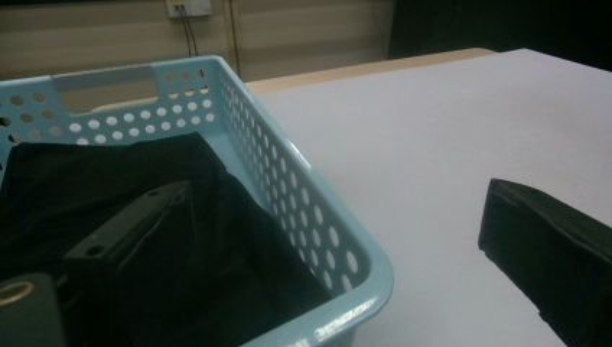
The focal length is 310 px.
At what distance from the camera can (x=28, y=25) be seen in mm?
1077

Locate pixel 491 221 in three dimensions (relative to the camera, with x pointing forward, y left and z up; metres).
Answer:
(0.085, -0.051, -0.013)

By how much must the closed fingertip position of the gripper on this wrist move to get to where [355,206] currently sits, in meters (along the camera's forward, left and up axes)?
(0.147, -0.031, -0.019)

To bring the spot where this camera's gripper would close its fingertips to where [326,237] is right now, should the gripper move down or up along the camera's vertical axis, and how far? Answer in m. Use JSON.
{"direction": "down", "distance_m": 0.023}

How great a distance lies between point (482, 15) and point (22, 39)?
5.671 ft

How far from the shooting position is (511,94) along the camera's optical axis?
451 mm

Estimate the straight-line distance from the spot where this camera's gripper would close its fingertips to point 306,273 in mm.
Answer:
84

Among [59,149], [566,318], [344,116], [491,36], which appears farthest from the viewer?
[491,36]

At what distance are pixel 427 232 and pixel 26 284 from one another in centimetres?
23.3

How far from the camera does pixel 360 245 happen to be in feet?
0.40

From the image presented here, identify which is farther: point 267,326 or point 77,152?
point 77,152

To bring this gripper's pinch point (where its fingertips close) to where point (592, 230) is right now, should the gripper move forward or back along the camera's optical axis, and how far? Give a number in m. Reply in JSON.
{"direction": "back", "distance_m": 0.049}

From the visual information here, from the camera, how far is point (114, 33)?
119.6 cm

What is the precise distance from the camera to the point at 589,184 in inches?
11.29

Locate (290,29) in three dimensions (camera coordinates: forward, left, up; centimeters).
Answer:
(152.4, 7.6, 70.2)

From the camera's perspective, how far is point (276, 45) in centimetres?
153.7

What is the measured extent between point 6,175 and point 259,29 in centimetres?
140.4

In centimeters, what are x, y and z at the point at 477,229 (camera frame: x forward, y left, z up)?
(24.1, -13.2, -4.3)

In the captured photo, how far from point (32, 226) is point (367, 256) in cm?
21.2

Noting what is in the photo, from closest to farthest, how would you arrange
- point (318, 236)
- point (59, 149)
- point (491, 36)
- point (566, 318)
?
point (566, 318) → point (318, 236) → point (59, 149) → point (491, 36)

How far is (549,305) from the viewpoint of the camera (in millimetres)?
70

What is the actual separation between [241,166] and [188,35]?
49.20 inches

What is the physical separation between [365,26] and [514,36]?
770 millimetres

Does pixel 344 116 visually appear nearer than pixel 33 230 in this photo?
No

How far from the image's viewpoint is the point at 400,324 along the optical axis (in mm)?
180

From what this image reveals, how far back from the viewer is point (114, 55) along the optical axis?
123.0 cm
